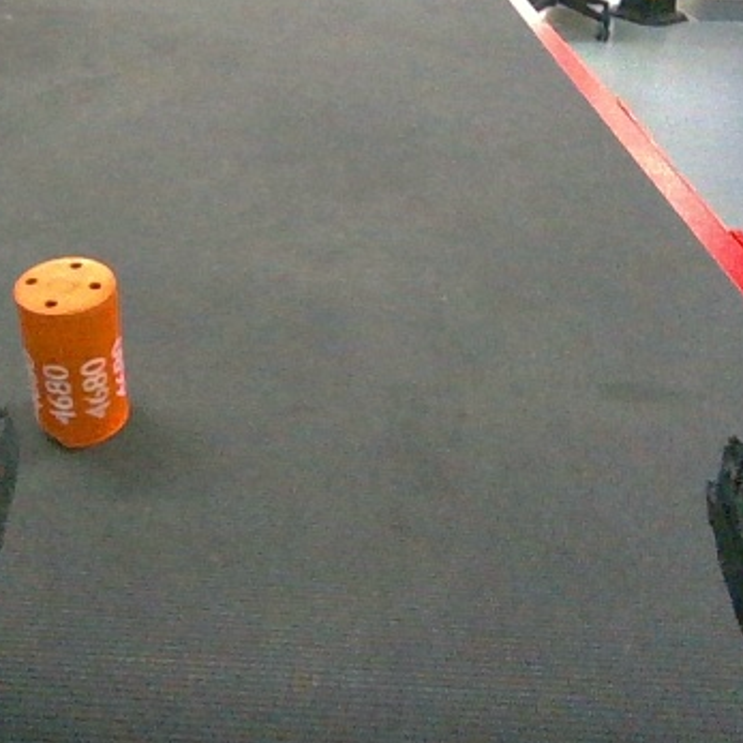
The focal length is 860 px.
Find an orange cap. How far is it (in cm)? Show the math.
Location: (76, 350)
Edge pixels: (59, 257), (96, 444)
Span in the image = √((96 − 59)² + (444 − 257)²) = 191 px
Real span ≈ 9.1 cm
Depth = focal length × real span ÷ span in the image = 860 × 9.1 ÷ 191 = 41.0 cm
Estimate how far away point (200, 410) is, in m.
0.44
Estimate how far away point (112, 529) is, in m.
0.37
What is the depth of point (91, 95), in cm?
83.4
